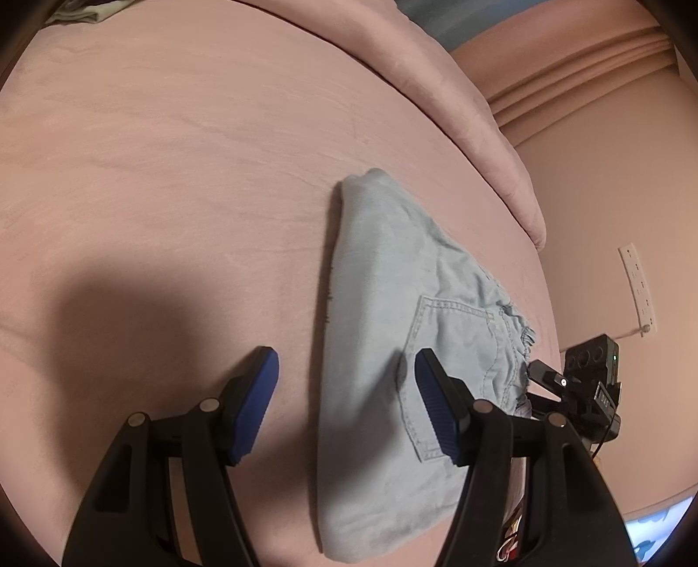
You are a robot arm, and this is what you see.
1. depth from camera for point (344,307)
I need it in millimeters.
126
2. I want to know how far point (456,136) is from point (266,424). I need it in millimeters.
529
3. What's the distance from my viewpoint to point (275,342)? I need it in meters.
0.113
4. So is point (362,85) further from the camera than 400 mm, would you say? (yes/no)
no
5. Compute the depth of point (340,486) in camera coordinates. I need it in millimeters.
95
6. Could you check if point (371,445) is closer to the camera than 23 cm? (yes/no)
yes
